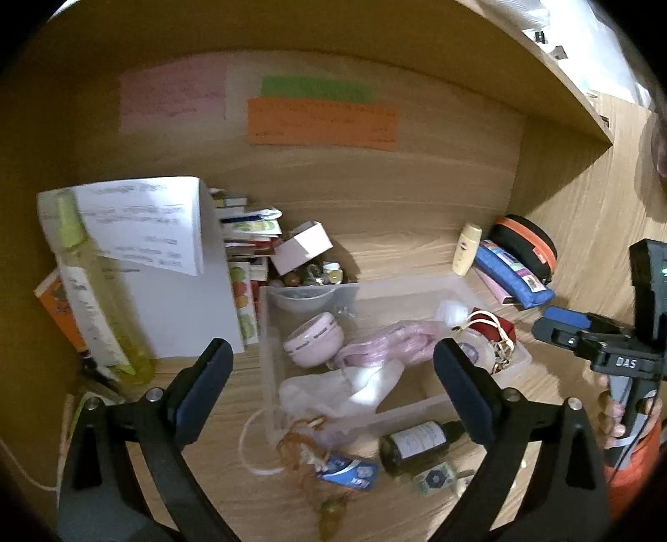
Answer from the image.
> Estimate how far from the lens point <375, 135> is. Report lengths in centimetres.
32cm
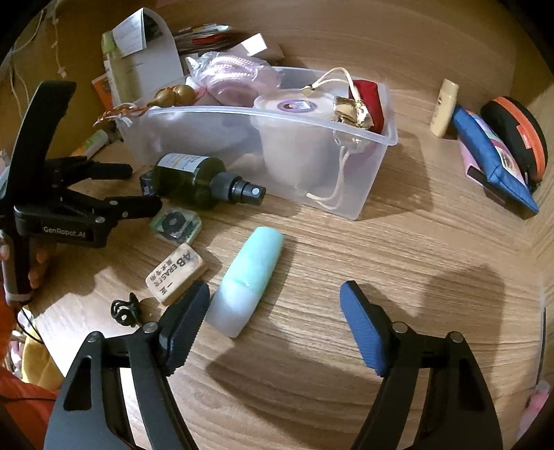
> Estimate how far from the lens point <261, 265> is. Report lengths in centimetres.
12cm
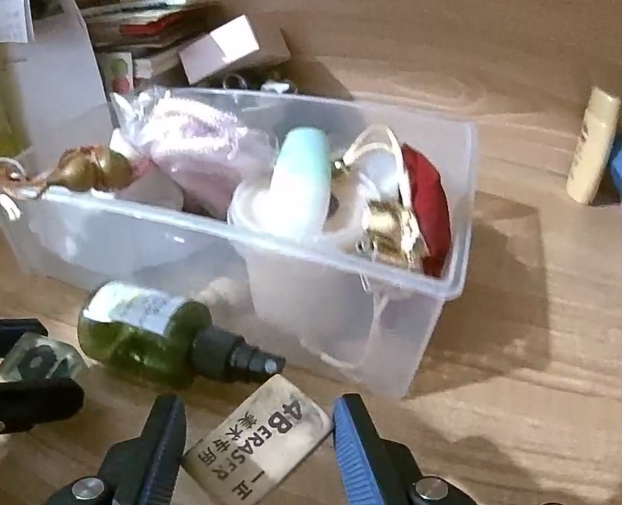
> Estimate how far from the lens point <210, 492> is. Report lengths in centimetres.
10cm
